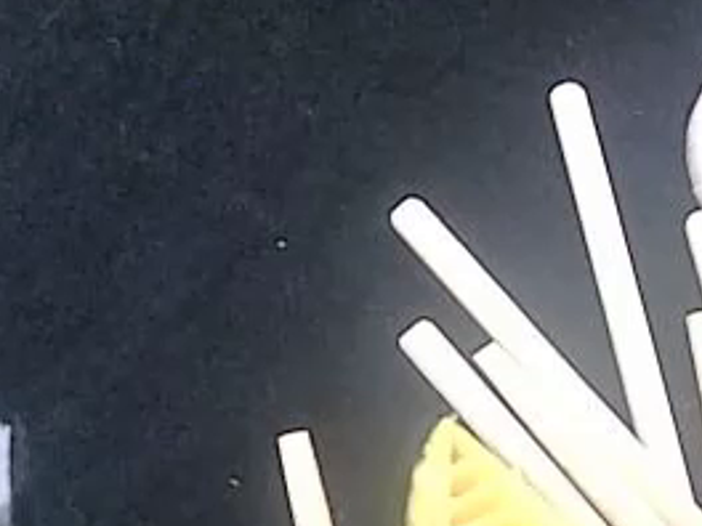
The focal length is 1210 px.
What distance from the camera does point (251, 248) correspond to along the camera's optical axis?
0.191 metres

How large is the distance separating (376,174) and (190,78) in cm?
3.4

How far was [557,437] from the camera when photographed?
189mm

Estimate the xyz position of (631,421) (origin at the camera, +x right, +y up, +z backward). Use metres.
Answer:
(0.043, -0.025, -0.197)

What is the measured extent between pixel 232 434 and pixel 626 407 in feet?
0.204

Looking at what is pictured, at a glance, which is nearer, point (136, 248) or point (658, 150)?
point (136, 248)

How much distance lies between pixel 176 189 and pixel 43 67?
0.099 feet

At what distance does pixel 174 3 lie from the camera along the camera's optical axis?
203mm

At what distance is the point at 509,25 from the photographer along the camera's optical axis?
21.8 centimetres

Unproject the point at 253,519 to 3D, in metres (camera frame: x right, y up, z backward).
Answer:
(-0.014, -0.037, -0.175)

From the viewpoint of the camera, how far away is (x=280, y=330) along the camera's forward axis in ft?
0.614

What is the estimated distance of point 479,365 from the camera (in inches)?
7.55

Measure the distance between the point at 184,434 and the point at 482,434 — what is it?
4.5 centimetres

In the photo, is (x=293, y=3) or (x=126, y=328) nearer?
(x=126, y=328)

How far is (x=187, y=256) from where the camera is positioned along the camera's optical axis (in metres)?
0.187

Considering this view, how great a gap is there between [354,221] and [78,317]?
0.156 ft

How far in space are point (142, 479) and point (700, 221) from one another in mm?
102

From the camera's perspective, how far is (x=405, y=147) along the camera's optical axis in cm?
20.4

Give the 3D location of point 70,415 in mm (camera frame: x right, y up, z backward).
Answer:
(-41, -23, -174)

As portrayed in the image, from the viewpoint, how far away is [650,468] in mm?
190

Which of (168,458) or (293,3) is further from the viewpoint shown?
(293,3)
